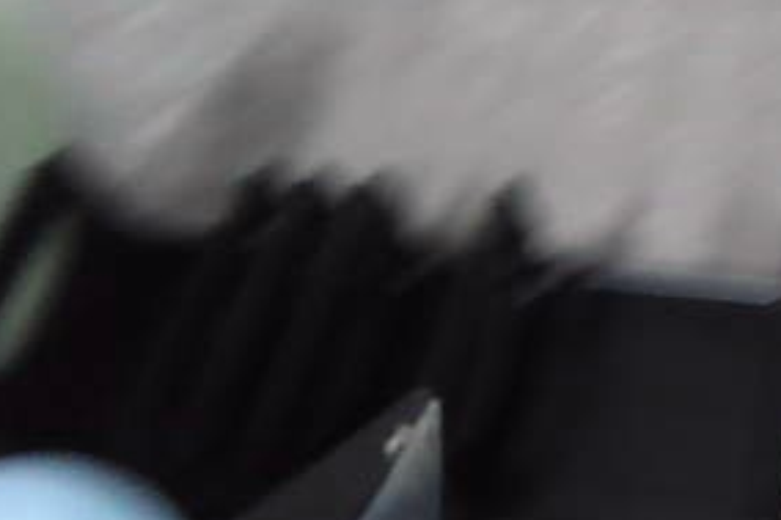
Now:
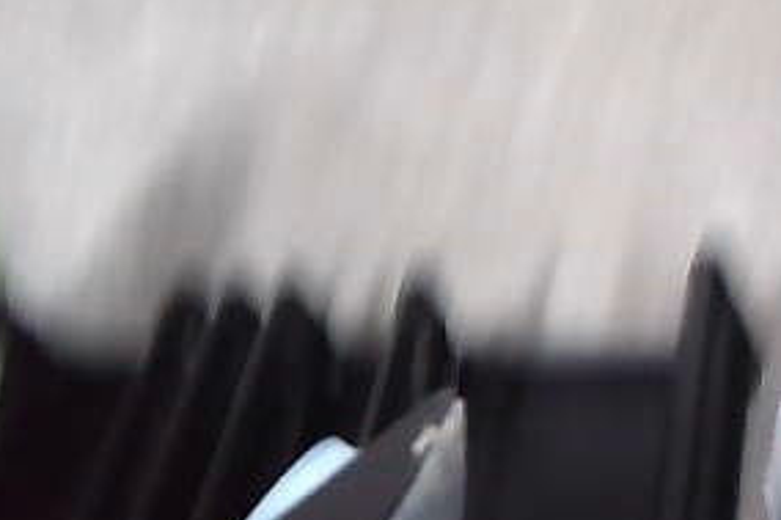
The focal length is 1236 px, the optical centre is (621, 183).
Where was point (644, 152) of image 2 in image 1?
[750, 87]
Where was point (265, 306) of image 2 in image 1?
[355, 199]
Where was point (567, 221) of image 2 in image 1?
[664, 150]
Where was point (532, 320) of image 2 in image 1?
[627, 243]
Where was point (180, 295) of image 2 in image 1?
[255, 182]
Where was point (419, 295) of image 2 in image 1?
[518, 204]
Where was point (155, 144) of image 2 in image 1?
[235, 33]
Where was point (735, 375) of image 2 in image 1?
out of view
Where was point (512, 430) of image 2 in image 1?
[595, 356]
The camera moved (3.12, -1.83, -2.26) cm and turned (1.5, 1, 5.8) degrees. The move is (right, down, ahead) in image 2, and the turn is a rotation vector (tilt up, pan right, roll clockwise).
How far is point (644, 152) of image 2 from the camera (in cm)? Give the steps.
Match in image 1: (750, 87)
Lens distortion: small
Corrected for the turn = (750, 87) rotated by (-1.5, -1, -5.8) degrees = (719, 108)
Disparity in x = 719 - 644 = 75 px
Pixels from centre = 719 - 621 = 98 px
Depth = (focal length · move right - pixels from centre · move ahead) / disparity = (1236 · 3.12 - 98 · (-2.26)) / 75 = (3856.32 - (-221.48)) / 75 = 4077.8 / 75 = 54.4 cm
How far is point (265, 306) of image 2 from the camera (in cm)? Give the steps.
Match in image 1: (355, 199)
Lens distortion: small
Corrected for the turn = (355, 199) rotated by (-1.5, -1, -5.8) degrees = (337, 259)
Disparity in x = 337 - 265 = 72 px
Pixels from centre = 337 - 621 = -284 px
Depth = (focal length · move right - pixels from centre · move ahead) / disparity = (1236 · 3.12 - (-284) · (-2.26)) / 72 = (3856.32 - 641.84) / 72 = 3214.48 / 72 = 44.6 cm
